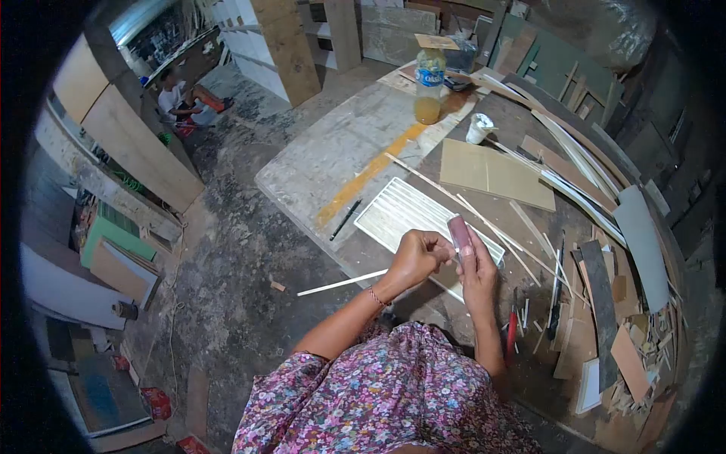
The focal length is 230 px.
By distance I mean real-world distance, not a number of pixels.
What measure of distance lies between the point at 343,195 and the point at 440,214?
284 millimetres

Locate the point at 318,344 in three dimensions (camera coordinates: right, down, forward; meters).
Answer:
(-0.087, 0.165, 0.317)

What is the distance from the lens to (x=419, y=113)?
723 mm

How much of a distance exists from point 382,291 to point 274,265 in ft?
4.624

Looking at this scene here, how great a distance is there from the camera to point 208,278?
1541 millimetres

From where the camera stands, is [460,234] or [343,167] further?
[343,167]

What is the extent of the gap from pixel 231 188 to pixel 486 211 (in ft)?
6.947

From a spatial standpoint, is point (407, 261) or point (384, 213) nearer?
point (407, 261)

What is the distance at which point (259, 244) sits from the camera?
5.192ft

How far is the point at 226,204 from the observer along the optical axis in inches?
70.10

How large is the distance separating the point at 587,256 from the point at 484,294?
47.0cm

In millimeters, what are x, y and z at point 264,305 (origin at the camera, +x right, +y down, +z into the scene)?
(-761, 480, 1411)

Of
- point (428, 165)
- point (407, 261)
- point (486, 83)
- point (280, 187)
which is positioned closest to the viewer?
point (407, 261)

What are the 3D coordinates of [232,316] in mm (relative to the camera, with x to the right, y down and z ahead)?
(-1073, 605, 1416)

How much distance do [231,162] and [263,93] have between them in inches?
57.28

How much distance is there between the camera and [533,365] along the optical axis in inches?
15.80

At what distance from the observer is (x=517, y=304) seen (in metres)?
0.464

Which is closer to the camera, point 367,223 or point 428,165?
point 367,223

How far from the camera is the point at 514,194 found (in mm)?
566

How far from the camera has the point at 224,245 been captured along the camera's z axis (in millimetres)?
1618

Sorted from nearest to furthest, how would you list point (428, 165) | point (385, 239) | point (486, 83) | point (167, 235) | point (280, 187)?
point (385, 239) → point (428, 165) → point (280, 187) → point (486, 83) → point (167, 235)

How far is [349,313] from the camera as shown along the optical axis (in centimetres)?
31.7

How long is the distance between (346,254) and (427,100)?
22.33 inches
